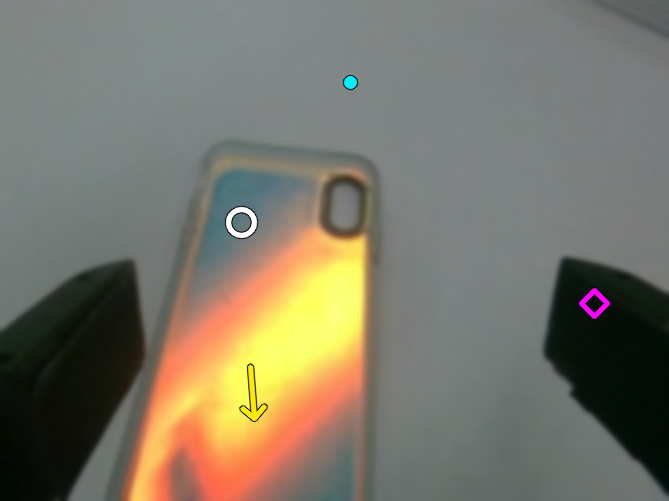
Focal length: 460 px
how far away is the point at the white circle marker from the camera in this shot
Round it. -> That's 18 cm.
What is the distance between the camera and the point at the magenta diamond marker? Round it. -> Estimated at 8 cm.
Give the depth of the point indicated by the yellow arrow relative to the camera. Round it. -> I'd say 15 cm.
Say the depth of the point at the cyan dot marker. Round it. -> The camera is 24 cm from the point at the cyan dot marker.
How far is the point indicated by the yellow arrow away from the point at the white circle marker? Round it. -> Around 8 cm.
